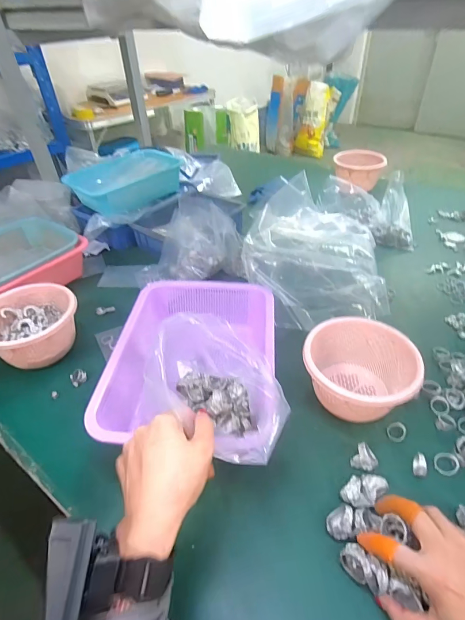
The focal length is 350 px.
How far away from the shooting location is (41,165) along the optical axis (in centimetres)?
90.0

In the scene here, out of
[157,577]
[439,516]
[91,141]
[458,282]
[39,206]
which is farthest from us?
[91,141]

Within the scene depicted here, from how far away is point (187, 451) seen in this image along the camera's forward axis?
303mm

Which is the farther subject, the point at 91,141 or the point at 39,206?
the point at 91,141

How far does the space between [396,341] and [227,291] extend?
0.284 metres

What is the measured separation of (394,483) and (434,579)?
12.6 centimetres

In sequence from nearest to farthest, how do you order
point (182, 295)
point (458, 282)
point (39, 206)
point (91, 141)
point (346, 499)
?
point (346, 499)
point (182, 295)
point (458, 282)
point (39, 206)
point (91, 141)

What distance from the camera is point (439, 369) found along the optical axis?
0.570 meters

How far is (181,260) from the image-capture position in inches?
29.14

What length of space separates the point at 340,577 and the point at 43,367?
509 millimetres

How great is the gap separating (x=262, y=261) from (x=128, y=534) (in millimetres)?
487

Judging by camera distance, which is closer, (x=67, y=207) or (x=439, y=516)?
(x=439, y=516)

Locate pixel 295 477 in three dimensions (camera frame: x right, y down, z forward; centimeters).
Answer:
(7.8, 20.7, 43.8)

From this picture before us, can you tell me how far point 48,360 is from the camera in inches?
22.92

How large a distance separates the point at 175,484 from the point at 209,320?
0.536 ft

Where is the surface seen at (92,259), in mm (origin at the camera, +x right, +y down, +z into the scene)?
(-335, -120, 849)

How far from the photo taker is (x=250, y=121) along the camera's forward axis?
2.591 m

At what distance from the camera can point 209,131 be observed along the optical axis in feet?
8.348

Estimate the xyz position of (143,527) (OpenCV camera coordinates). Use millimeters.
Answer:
(-66, 161, 263)

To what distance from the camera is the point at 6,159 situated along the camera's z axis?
6.591 feet

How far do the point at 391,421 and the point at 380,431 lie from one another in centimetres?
2.7

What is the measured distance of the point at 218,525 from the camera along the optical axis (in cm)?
40.3

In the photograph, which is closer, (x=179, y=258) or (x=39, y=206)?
(x=179, y=258)
